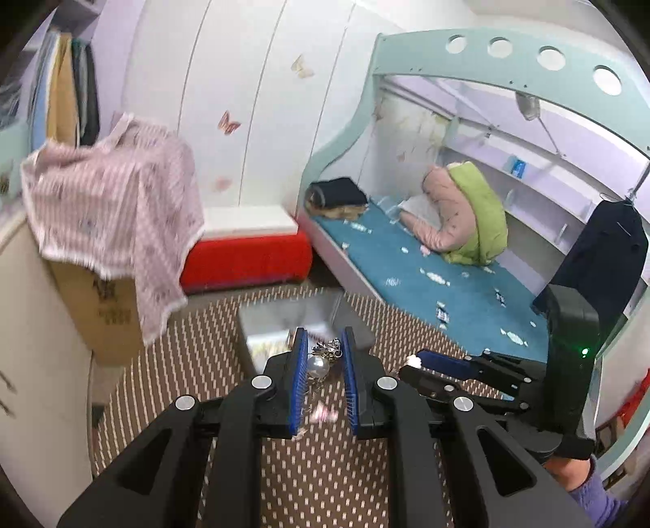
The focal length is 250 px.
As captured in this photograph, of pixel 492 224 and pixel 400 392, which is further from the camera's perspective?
pixel 492 224

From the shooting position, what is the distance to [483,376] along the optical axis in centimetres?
17.9

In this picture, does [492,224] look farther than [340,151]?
No

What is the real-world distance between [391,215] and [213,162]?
3.958ft

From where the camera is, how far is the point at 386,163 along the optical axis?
1.70 metres

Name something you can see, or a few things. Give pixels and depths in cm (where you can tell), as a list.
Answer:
- pearl bead (319, 366): 12.2 cm
- silver chain (327, 348)

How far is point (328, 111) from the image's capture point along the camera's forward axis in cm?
129.4

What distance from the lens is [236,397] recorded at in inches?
2.68

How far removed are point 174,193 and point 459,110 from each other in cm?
212.6

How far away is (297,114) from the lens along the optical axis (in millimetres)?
1236

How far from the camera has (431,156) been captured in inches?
71.48

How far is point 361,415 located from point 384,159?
1.87 m

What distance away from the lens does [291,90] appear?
112.7 cm

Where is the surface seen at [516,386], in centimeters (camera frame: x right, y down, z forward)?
(15.7, 9.5, 14.9)

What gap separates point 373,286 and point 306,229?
0.68 m

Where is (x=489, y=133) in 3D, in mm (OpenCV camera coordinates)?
(1234, -1059, 1395)

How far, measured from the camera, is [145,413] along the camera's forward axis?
7.59 inches

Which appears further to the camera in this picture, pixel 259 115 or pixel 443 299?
pixel 259 115
